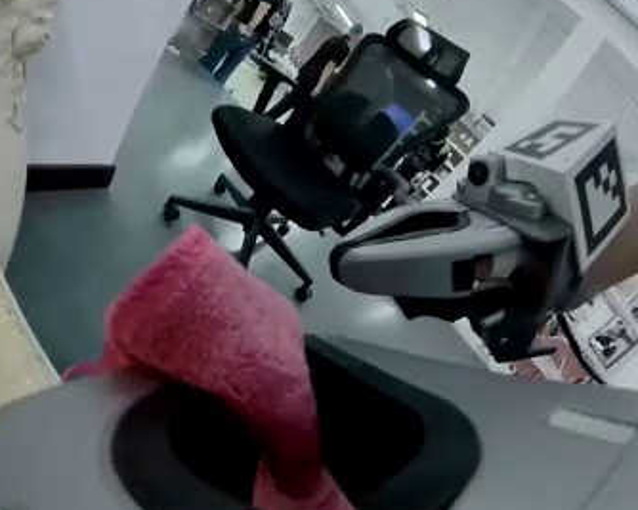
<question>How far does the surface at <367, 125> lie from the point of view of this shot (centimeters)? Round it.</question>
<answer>About 105 centimeters.</answer>
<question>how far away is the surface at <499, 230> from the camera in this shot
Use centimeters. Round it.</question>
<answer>About 16 centimeters.</answer>
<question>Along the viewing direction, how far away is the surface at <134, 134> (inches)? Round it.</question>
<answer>About 45 inches.</answer>
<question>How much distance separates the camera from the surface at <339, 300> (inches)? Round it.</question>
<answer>About 57 inches.</answer>
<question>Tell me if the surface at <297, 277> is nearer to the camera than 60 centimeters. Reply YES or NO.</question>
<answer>NO.</answer>
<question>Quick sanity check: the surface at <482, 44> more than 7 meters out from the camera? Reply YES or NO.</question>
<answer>NO.</answer>
